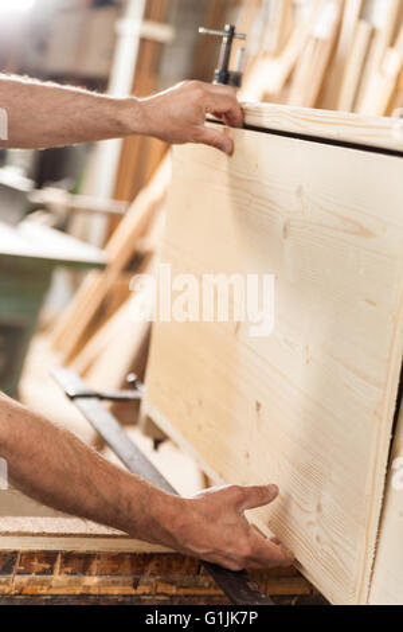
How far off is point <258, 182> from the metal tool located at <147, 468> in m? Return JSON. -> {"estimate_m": 0.51}
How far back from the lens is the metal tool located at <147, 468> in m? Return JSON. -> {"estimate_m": 2.11}
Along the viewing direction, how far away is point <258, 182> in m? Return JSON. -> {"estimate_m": 1.95}
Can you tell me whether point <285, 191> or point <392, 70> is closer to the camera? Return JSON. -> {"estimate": "point <285, 191>"}
